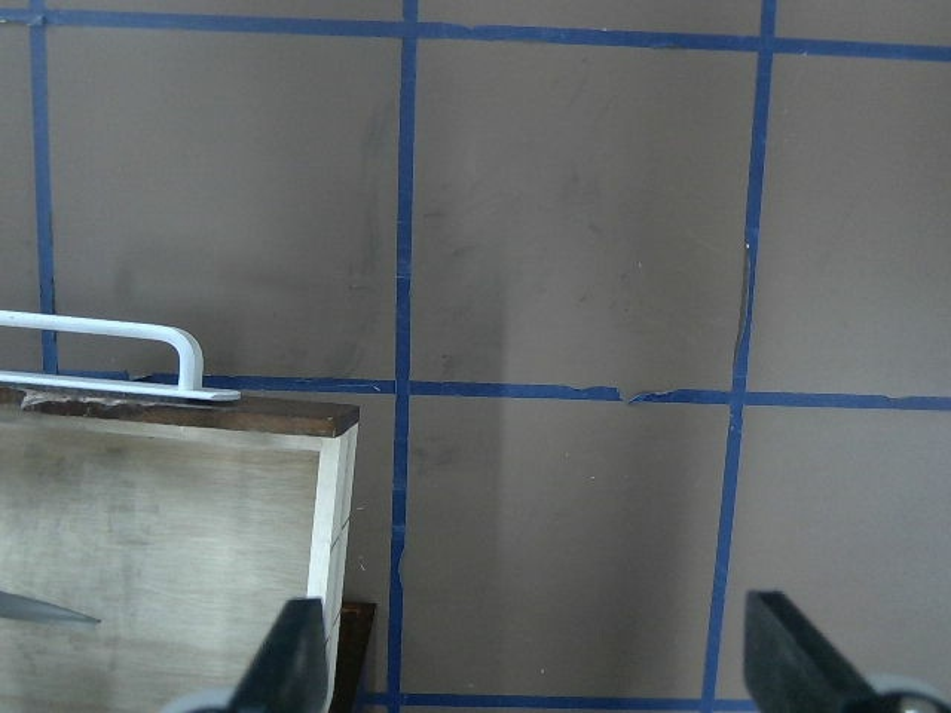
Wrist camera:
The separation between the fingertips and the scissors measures 34 cm.
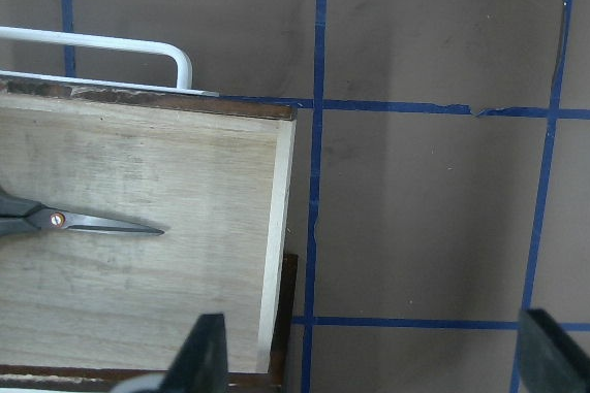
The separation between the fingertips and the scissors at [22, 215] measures 32 cm.
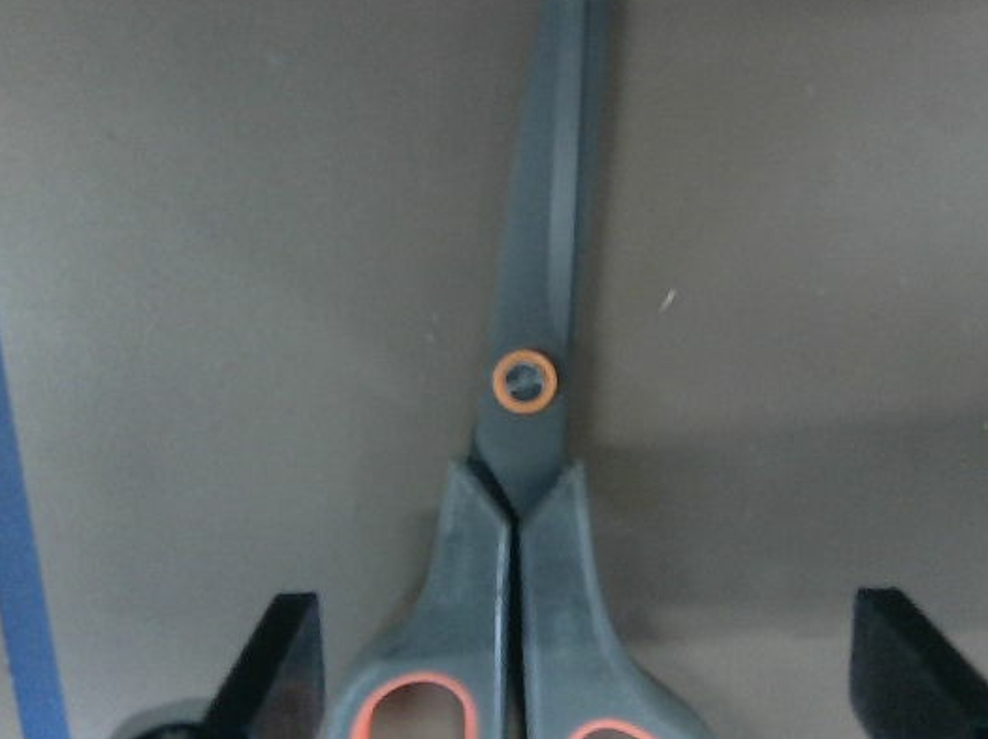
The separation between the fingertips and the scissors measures 2 cm.
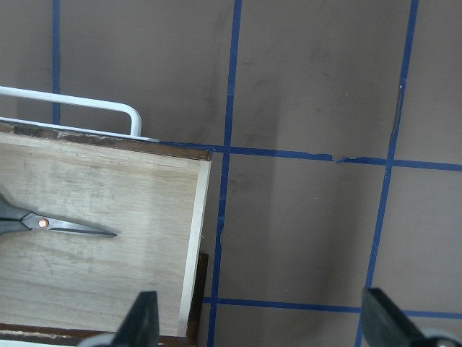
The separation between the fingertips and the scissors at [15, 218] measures 32 cm.
